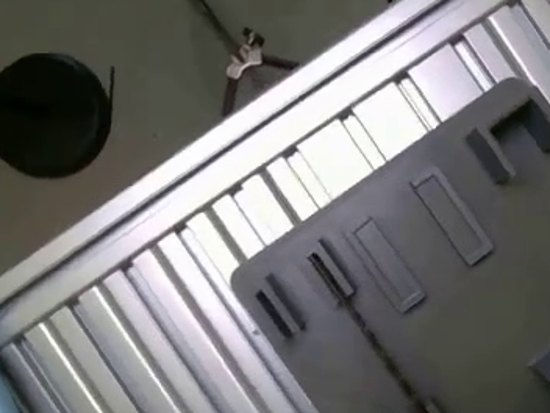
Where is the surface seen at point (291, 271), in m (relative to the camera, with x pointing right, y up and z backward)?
(0.010, -0.038, -0.357)

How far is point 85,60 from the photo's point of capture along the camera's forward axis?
1258 millimetres

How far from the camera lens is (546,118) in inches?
12.15

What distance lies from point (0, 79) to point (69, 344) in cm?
100.9

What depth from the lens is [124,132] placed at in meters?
1.242

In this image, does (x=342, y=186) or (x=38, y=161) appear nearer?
(x=342, y=186)

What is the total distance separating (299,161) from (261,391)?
13.9 cm

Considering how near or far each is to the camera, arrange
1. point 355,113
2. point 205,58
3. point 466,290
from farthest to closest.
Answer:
point 205,58, point 355,113, point 466,290

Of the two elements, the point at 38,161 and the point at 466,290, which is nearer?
the point at 466,290

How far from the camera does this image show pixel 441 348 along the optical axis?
1.128 feet

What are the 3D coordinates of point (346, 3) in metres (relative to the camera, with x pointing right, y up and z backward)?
(0.137, 0.382, -1.186)

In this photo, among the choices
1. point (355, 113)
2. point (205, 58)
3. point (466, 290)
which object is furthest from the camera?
point (205, 58)

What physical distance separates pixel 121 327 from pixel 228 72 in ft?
2.536

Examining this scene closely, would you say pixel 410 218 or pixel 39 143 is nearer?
pixel 410 218

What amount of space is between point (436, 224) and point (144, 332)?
185 mm

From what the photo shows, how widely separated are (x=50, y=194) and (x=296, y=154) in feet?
3.257

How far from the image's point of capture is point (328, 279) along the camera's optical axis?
0.343m

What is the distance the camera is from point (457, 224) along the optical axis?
341mm

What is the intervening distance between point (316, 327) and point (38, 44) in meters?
1.105

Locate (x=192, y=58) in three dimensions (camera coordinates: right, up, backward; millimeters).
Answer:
(-153, 280, -1224)

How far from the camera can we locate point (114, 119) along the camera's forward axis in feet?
4.085

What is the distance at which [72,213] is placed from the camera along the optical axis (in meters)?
1.254

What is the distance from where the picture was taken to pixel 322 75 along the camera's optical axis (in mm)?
370
